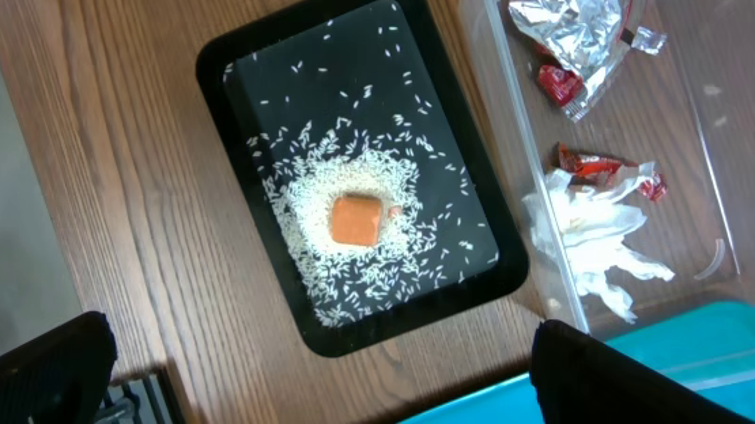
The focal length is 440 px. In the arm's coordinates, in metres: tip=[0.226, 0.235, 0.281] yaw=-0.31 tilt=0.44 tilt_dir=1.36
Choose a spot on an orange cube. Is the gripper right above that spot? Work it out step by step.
Orange cube: pixel (357, 212)
Spot straight below the gripper: (336, 217)
Offset right in the image ≈ 0.016 m
Offset up in the image ≈ 0.004 m
Image right, in the arm's axes = (cos(yaw), sin(yaw)) = (cos(-0.31), sin(-0.31)) = (0.952, -0.305)
Image up, in the arm's axes = (-sin(yaw), cos(yaw)) = (0.305, 0.952)
Move = offset right * image right + offset up * image up = 0.016 * (0.952, -0.305) + 0.004 * (0.305, 0.952) = (0.016, -0.001) m
Target = tip + move = (0.226, 0.235) + (0.016, -0.001) = (0.242, 0.234) m
Length of the move = sqrt(0.016^2 + (-0.001)^2) = 0.016 m
Lined up (within 0.02 m)? 0.016 < 0.02, so yes
